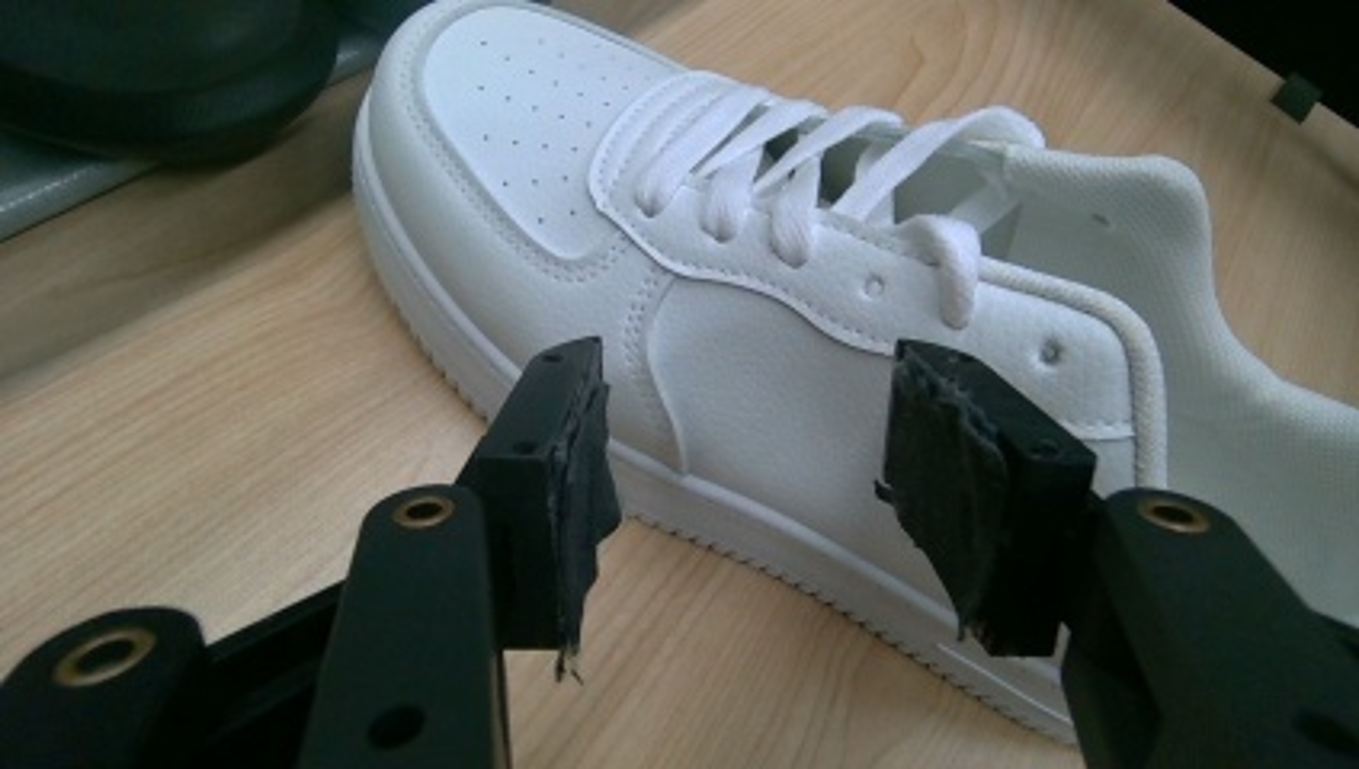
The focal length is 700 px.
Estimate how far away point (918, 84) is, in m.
0.308
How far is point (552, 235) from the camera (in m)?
0.151
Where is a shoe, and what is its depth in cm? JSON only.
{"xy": [642, 206], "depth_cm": 14.4}
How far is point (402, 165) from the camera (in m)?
0.161
